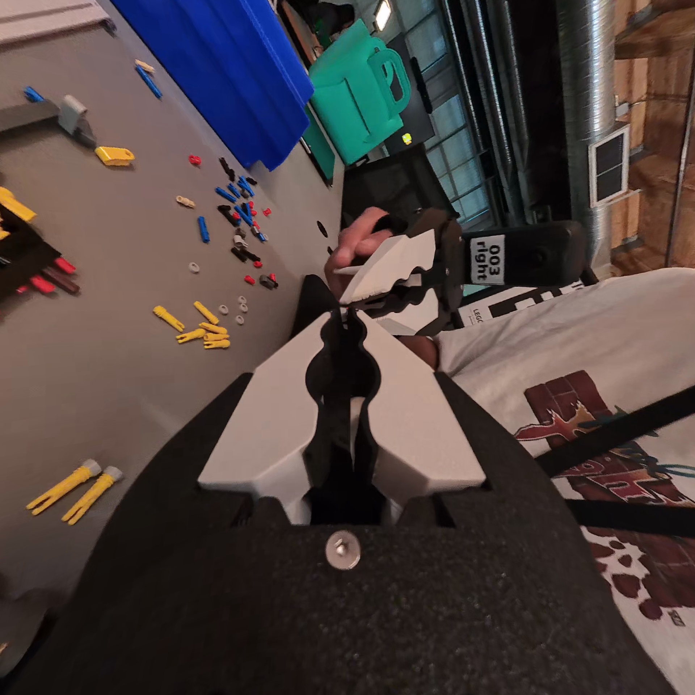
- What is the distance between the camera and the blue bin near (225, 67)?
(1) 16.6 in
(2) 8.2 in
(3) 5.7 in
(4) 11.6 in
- 4
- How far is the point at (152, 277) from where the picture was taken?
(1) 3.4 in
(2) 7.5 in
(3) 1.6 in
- 2
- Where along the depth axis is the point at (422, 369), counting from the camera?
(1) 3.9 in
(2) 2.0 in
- 1
